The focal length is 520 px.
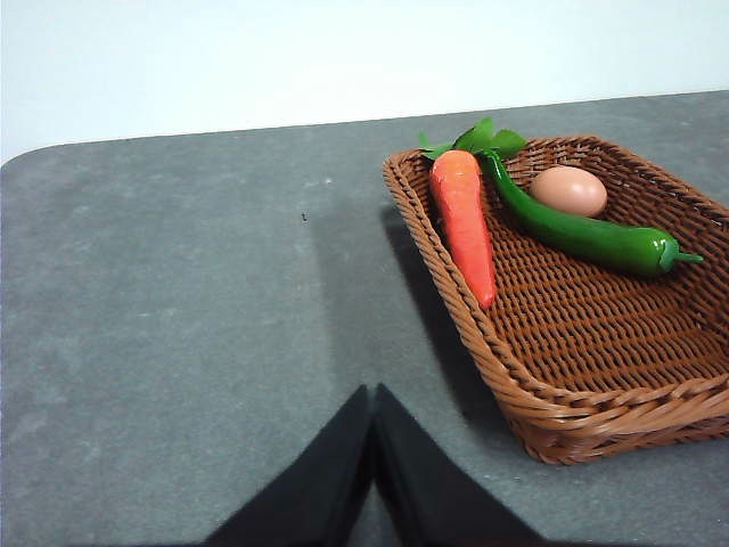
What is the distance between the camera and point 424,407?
283mm

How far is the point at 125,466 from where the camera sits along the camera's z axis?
25.8cm

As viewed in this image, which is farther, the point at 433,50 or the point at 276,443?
the point at 433,50

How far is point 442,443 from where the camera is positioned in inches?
10.32

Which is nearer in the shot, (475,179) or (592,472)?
(592,472)

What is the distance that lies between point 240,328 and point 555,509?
216 mm

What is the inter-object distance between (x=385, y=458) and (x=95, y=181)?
0.590 meters

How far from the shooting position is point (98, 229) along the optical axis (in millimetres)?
477

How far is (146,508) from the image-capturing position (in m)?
0.238

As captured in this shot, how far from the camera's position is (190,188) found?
55.1 cm

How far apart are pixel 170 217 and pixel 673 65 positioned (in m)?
0.743

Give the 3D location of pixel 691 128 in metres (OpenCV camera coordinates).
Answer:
(0.401, -0.184, 0.654)

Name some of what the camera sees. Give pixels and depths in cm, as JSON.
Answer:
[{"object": "basket", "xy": [592, 411], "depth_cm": 19.2}, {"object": "long green pepper", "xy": [581, 234], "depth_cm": 36.8}, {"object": "red-orange carrot", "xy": [464, 222], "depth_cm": 35.7}, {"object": "pinkish egg", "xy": [568, 189], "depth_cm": 40.3}]

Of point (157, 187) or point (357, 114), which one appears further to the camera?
point (357, 114)

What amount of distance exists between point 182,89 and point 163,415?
522 millimetres

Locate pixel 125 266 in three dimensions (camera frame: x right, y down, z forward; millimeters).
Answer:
(-200, -7, 421)

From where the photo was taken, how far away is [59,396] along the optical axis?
0.301m

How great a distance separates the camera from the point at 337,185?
546 millimetres
